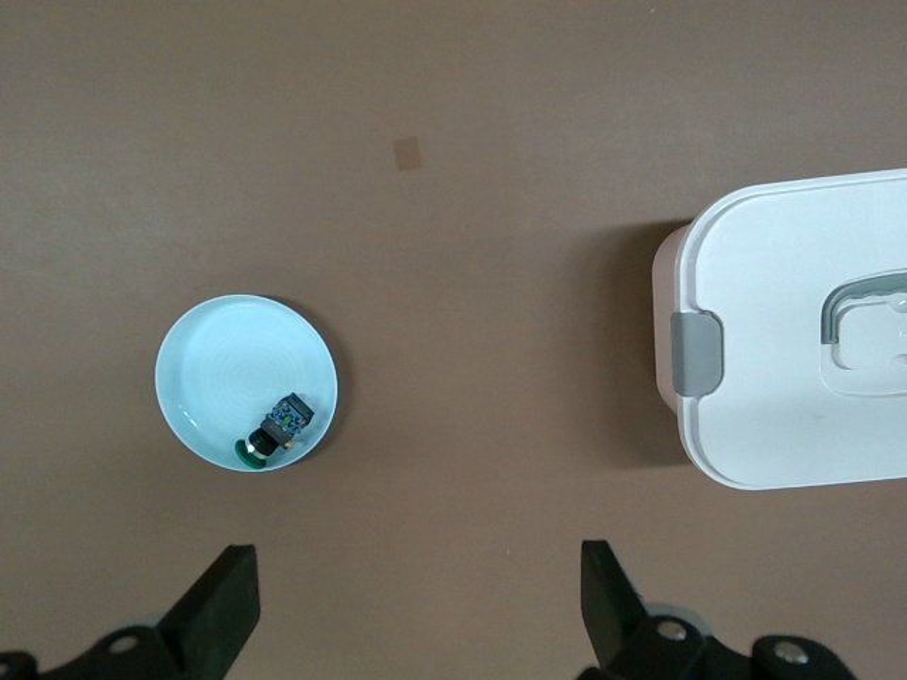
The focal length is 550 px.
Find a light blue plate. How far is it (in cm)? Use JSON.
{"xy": [237, 353], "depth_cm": 56.5}
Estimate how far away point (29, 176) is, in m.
0.536
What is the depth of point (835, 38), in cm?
51.4
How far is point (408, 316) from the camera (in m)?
0.560
